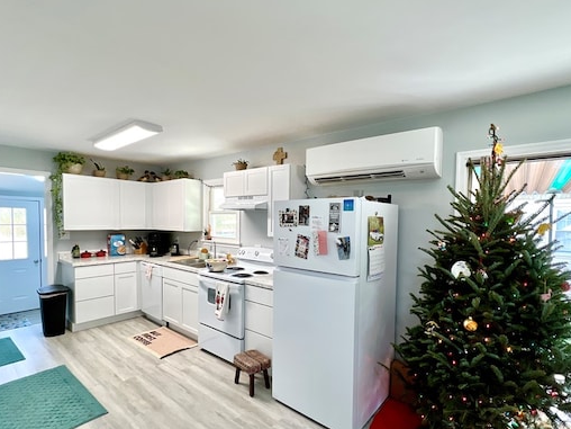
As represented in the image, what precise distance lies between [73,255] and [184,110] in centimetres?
313

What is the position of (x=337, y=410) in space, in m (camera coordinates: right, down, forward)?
(0.39, 1.44, 2.14)

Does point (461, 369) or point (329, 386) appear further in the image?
point (329, 386)

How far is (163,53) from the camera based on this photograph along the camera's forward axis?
1820mm

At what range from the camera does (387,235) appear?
2.48 meters

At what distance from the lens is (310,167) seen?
9.83 feet

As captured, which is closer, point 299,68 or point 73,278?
point 299,68

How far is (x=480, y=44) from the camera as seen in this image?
5.33 feet

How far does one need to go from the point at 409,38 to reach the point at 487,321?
1615 millimetres

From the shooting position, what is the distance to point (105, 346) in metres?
3.59

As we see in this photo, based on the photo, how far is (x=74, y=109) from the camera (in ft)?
8.86

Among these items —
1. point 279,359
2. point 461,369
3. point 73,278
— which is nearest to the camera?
point 461,369

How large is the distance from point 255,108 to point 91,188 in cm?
310

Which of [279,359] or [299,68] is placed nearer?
[299,68]

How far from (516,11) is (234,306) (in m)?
2.95

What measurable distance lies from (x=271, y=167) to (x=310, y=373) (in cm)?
210

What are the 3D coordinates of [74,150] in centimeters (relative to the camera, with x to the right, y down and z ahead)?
(-281, -84, 423)

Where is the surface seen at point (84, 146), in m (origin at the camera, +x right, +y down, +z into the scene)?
(-2.55, -0.84, 4.03)

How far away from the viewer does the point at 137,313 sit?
4632 millimetres

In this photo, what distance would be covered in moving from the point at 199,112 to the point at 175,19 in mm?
1228

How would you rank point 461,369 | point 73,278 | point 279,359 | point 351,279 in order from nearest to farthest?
point 461,369 → point 351,279 → point 279,359 → point 73,278

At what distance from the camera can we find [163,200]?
4820 mm

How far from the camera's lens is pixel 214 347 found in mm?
3326
